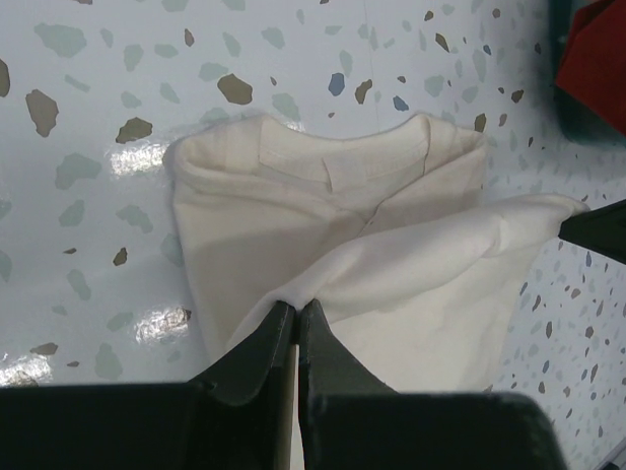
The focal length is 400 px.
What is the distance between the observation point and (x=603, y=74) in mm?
300

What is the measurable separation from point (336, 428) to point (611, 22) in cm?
36.5

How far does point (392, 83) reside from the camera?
28.7 cm

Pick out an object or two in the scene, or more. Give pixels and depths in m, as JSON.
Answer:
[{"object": "cream cloth", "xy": [396, 248], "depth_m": 0.174}]

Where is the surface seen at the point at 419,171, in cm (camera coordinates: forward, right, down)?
(30.6, 8.3, -5.0)

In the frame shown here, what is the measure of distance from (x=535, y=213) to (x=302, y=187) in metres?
0.15

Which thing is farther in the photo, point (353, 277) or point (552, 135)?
point (552, 135)

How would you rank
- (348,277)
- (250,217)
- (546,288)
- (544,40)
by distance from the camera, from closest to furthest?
(348,277), (250,217), (544,40), (546,288)

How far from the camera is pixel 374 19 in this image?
0.27 m

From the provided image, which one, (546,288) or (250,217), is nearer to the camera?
(250,217)

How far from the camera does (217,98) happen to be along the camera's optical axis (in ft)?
0.75

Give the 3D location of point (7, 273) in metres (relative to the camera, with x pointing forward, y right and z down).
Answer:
(0.190, -0.146, 0.018)

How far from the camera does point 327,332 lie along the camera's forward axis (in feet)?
0.34

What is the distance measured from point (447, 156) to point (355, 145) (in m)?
0.09

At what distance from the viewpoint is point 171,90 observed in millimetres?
216

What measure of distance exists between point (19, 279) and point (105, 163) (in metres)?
0.07

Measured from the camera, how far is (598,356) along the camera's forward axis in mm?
512

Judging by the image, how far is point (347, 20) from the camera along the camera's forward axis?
263 millimetres
